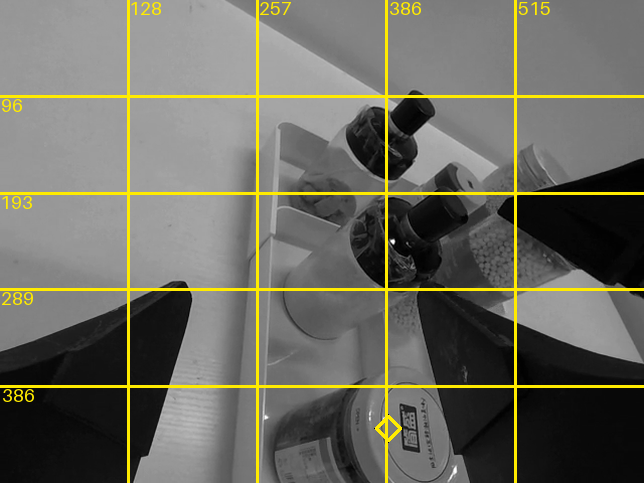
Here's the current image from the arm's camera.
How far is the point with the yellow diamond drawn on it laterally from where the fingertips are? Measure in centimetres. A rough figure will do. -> 4 cm right
